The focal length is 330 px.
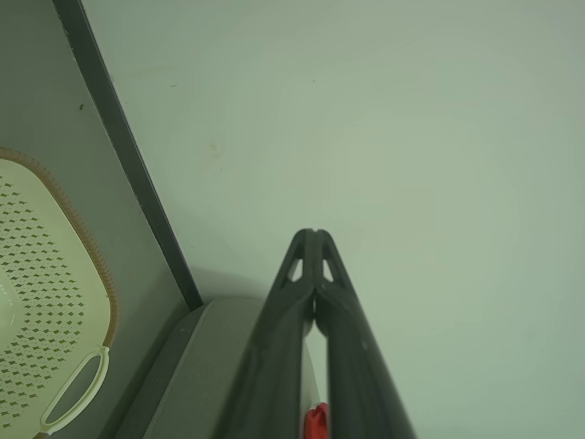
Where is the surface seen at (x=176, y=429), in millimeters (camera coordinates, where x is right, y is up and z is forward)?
(-211, -382, 574)

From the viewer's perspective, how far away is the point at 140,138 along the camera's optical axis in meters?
0.64

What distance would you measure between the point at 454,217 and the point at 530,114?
0.664 ft

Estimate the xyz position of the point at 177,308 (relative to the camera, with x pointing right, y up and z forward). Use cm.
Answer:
(-30.0, -23.4, 85.5)

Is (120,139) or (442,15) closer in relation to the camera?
(442,15)

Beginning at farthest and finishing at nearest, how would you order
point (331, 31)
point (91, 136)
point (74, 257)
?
point (91, 136)
point (331, 31)
point (74, 257)

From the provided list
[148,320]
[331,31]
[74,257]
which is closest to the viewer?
[74,257]

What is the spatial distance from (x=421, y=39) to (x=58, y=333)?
68.4cm

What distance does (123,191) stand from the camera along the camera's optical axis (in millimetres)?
697

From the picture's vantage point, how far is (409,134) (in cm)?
53.9

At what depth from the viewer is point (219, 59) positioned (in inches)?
21.81

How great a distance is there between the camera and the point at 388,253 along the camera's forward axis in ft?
2.13

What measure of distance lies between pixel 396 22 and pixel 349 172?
0.24m

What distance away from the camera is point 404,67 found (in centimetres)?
50.6

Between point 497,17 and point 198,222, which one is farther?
point 198,222

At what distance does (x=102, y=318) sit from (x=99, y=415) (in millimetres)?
285

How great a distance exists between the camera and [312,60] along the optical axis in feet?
1.75

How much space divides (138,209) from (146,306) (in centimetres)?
22.3

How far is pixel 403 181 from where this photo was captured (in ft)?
1.88

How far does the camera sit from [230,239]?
733 mm

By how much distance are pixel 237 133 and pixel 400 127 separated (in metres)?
0.29

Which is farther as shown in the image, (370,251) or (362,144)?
(370,251)

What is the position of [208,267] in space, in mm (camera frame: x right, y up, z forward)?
(-198, -115, 781)
